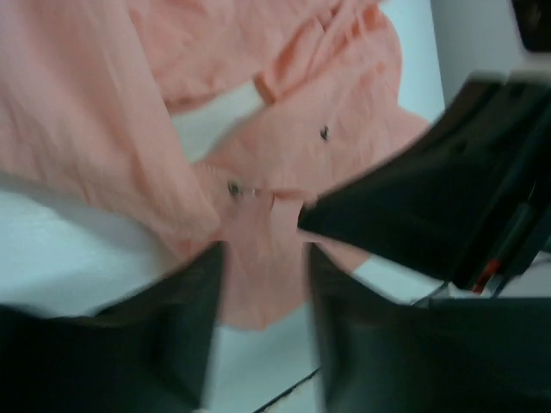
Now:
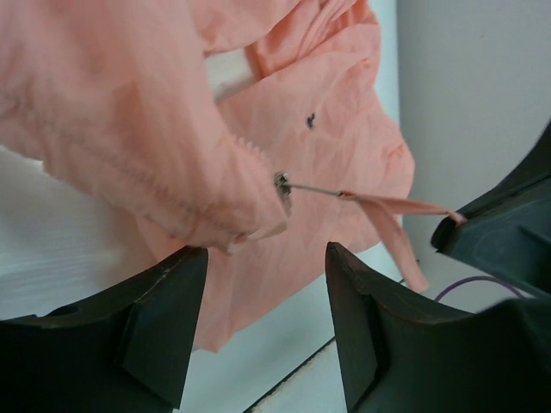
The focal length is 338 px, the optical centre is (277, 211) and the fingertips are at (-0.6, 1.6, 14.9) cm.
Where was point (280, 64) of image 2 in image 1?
[286, 89]
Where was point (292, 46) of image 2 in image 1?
[297, 71]
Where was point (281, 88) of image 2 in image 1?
[284, 113]
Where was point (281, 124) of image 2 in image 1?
[291, 143]
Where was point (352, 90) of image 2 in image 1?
[365, 98]
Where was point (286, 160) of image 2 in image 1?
[301, 173]
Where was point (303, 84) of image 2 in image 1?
[308, 105]
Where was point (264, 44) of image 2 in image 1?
[272, 73]
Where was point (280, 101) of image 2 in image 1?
[286, 125]
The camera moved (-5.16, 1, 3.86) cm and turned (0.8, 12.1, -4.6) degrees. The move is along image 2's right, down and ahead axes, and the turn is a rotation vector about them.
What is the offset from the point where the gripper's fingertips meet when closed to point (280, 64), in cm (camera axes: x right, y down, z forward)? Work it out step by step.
In image 1: (286, 89)
Lens distortion: small
Without the rotation = (286, 89) rotated by (-0.8, -12.1, 4.6) degrees = (224, 91)
Parallax in x = 224 - 280 = -56 px
Pixels from centre = 224 - 277 = -53 px
Depth = (focal length * move right - pixels from centre * move ahead) / parallax = (338 * (-5.16) - (-53) * 3.86) / (-56) = (-1744.08 - (-204.58)) / (-56) = -1539.5 / (-56) = 27.5 cm
Right of the camera = (x - centre x) * depth / focal length = (280 - 277) * 27.5 / 338 = 0.2 cm
Down from the camera = (y - centre y) * depth / focal length = (64 - 211) * 27.5 / 338 = -12.0 cm
From the fingertips = (right, down, depth) - fingertips = (0.2, -12.0, 27.5) - (-0.6, 1.6, 14.9) = (0.8, -13.6, 12.6) cm
Would the fingertips close on that exact spot? no
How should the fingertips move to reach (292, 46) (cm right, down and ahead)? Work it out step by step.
In image 1: (297, 71)
Lens distortion: small
Without the rotation = (297, 71) rotated by (-0.8, -12.1, 4.6) degrees = (236, 75)
Parallax in x = 236 - 292 = -56 px
Pixels from centre = 236 - 277 = -41 px
Depth = (focal length * move right - pixels from centre * move ahead) / parallax = (338 * (-5.16) - (-41) * 3.86) / (-56) = (-1744.08 - (-158.26)) / (-56) = -1585.82 / (-56) = 28.3 cm
Right of the camera = (x - centre x) * depth / focal length = (292 - 277) * 28.3 / 338 = 1.3 cm
Down from the camera = (y - centre y) * depth / focal length = (46 - 211) * 28.3 / 338 = -13.8 cm
From the fingertips = (right, down, depth) - fingertips = (1.3, -13.8, 28.3) - (-0.6, 1.6, 14.9) = (1.9, -15.4, 13.4) cm
Would the fingertips close on that exact spot? no
